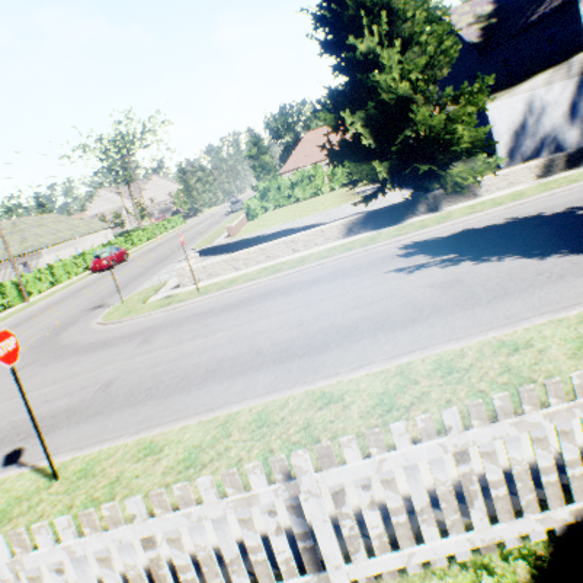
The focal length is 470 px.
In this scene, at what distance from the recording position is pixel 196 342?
1171cm

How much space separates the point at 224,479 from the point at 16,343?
4.61 m

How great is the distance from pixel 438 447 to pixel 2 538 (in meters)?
3.45

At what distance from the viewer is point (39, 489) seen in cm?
698

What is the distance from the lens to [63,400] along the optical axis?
1065cm

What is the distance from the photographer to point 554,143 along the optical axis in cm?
2101

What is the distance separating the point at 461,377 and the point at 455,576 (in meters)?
2.80

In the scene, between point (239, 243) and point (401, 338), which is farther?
point (239, 243)

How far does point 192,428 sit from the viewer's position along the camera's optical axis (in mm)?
7291

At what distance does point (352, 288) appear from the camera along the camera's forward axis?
1200 centimetres

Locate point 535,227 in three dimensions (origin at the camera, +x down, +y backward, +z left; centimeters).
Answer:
(-173, -1216, -640)

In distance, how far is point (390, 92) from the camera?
1647 cm

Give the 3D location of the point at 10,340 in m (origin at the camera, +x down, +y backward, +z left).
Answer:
(0.66, -6.66, 3.96)

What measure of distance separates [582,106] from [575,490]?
22.5 m

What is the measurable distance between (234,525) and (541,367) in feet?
13.2

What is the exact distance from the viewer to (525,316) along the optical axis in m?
7.64

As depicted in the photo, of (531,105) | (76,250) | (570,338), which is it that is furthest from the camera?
(76,250)

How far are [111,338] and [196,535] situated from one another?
1212 centimetres

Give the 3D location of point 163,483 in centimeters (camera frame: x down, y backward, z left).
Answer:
(235, -614, 160)

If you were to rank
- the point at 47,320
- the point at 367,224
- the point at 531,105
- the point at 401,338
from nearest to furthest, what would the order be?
the point at 401,338, the point at 367,224, the point at 531,105, the point at 47,320

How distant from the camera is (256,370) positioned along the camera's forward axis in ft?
29.3

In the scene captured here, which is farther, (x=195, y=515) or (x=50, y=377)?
(x=50, y=377)

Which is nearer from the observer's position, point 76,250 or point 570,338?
point 570,338
